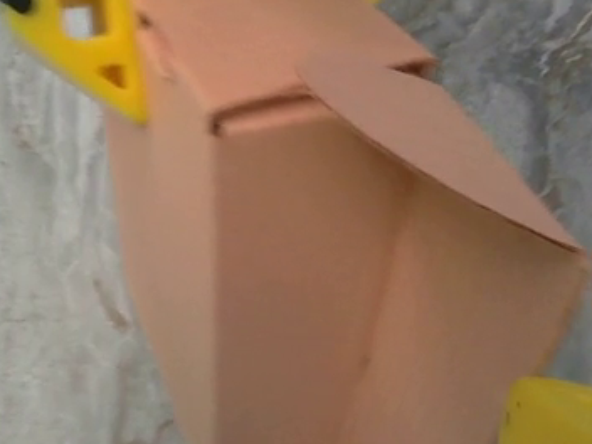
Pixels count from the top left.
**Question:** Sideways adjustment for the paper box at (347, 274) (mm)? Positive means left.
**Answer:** -27

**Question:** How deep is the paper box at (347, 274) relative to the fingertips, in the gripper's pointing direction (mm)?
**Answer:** 35

